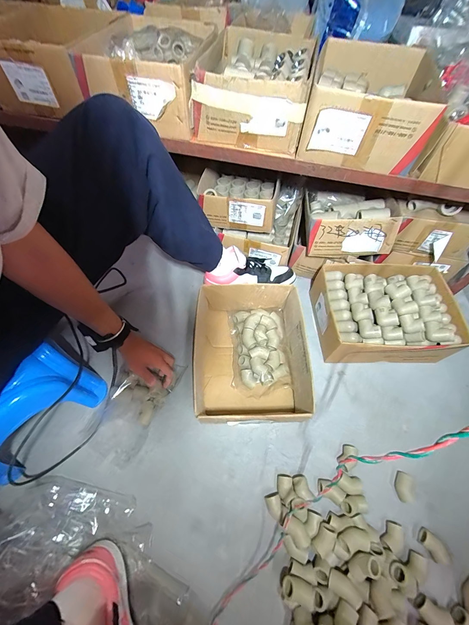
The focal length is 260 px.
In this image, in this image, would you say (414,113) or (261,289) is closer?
(414,113)

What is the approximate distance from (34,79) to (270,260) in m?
0.640

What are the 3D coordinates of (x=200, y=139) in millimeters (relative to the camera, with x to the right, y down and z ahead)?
(-71, -366, 553)

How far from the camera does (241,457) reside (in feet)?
1.792

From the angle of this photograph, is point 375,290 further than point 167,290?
No

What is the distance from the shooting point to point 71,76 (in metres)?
0.507

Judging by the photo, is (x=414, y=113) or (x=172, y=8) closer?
(x=414, y=113)

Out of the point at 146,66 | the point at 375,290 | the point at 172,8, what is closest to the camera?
the point at 146,66

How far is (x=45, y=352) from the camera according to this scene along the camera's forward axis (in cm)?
47.7

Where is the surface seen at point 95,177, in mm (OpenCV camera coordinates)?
(-225, -218, 423)

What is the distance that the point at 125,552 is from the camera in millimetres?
455

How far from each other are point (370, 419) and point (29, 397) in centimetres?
68.7

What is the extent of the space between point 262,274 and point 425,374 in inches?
19.35

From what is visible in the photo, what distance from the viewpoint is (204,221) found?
59.4cm

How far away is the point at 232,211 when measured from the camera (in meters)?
0.672

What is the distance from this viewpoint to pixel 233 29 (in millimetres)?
603

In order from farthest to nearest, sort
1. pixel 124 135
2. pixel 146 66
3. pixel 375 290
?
pixel 375 290, pixel 146 66, pixel 124 135

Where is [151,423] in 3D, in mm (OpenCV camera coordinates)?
(-182, 244, 575)

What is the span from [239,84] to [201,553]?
32.47 inches

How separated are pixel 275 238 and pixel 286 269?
0.428 ft

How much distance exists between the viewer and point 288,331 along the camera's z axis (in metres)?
0.676

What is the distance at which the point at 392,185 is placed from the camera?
1.772ft

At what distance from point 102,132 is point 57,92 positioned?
0.268 metres
